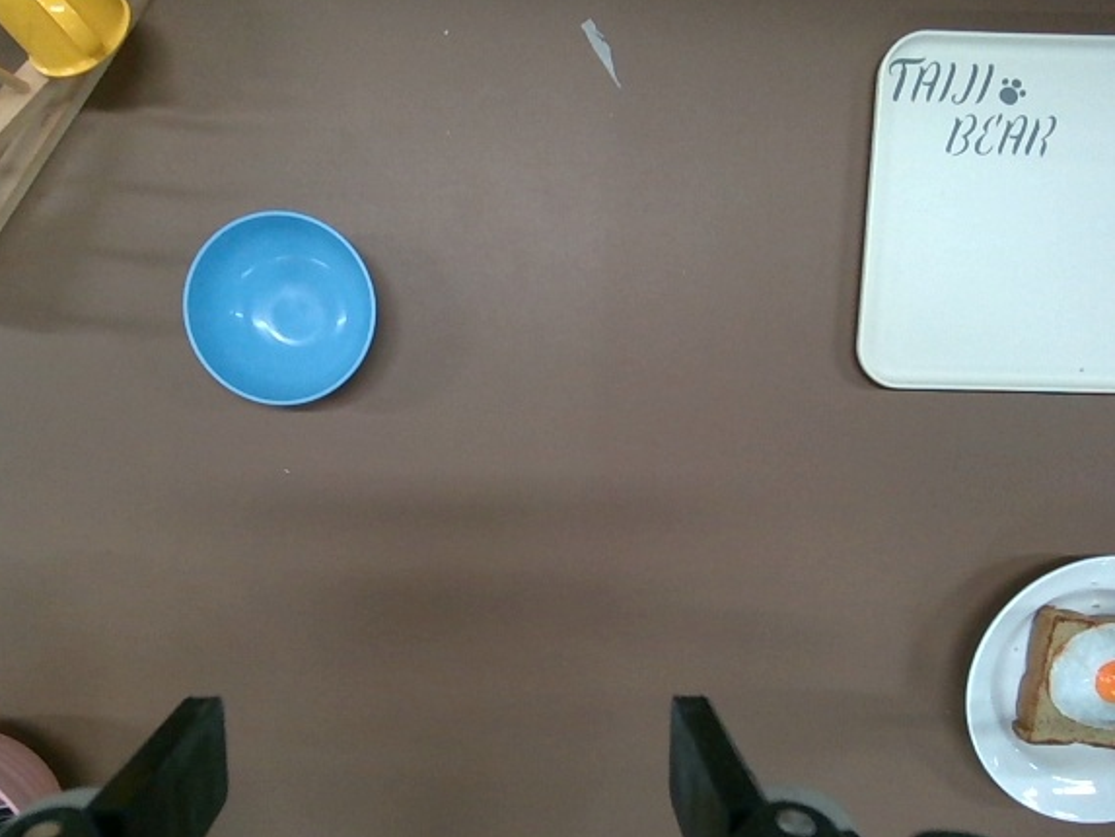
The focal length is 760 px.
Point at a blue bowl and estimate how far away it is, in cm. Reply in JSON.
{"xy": [279, 287], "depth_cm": 56.0}
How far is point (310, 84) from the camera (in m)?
0.555
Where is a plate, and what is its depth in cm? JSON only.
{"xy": [987, 291], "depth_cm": 58.0}
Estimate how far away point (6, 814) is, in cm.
58.6
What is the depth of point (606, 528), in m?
0.598
